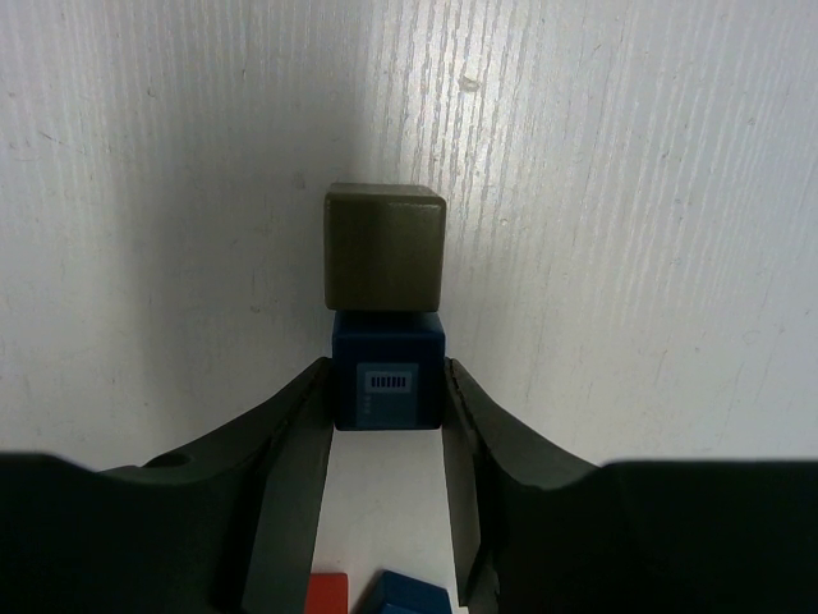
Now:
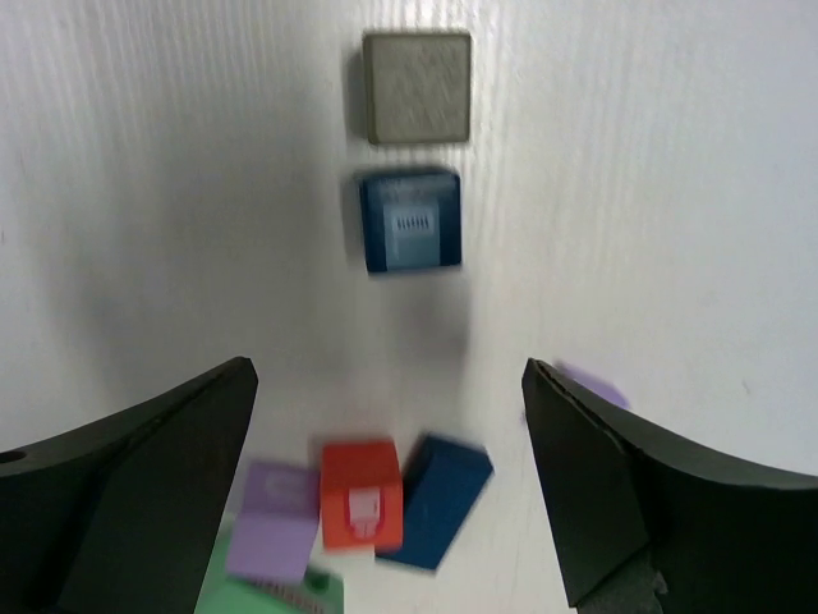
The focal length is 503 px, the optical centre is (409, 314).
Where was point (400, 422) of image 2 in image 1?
[357, 558]
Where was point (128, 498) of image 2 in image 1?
on the gripper
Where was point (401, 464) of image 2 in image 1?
[355, 599]
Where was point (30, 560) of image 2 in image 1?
on the gripper
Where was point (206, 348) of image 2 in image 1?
hidden
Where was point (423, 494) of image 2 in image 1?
out of view
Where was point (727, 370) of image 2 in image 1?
hidden
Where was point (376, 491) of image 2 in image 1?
out of view
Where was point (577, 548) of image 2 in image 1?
on the gripper
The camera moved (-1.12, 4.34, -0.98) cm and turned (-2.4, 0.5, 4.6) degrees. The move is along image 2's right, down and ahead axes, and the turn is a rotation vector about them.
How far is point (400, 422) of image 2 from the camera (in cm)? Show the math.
Match in image 1: (357, 558)
Lens distortion: small
Without the rotation = (357, 558) rotated by (2.4, -0.5, -4.6) degrees = (372, 536)
Parallax in y = 536 - 422 = 114 px
Pixels from centre = 536 - 314 = 222 px
Depth = (focal length * move down - pixels from centre * move ahead) / parallax = (503 * 4.34 - 222 * (-0.98)) / 114 = (2183.02 - (-217.56)) / 114 = 2400.58 / 114 = 21.1 cm
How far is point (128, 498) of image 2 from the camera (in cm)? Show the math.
Match in image 1: it moves with the camera, so can't triangulate
Depth: about 8.3 cm
